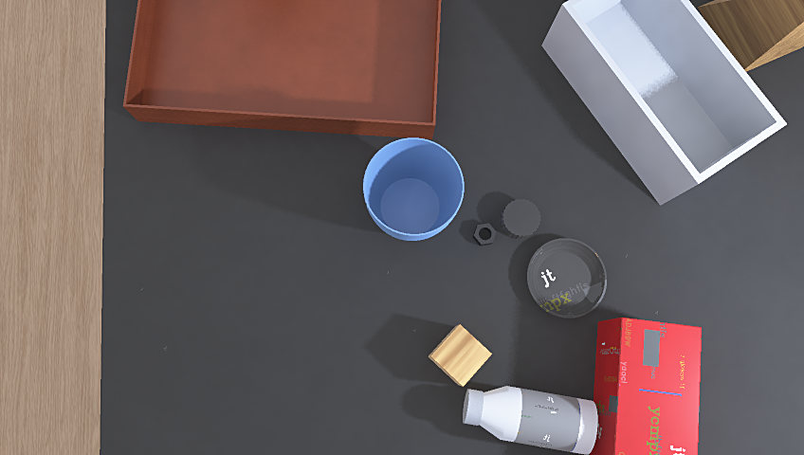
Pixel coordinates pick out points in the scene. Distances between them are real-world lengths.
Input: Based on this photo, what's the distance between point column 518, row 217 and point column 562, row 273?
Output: 0.069 m
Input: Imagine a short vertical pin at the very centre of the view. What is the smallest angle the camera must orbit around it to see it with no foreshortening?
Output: 79 degrees
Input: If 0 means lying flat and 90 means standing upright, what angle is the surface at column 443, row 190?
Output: 73 degrees
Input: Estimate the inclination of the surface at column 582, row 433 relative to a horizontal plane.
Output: 13 degrees
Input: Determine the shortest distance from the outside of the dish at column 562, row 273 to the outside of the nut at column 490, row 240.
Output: 0.039 m
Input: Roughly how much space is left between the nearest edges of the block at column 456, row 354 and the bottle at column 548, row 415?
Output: 0.006 m
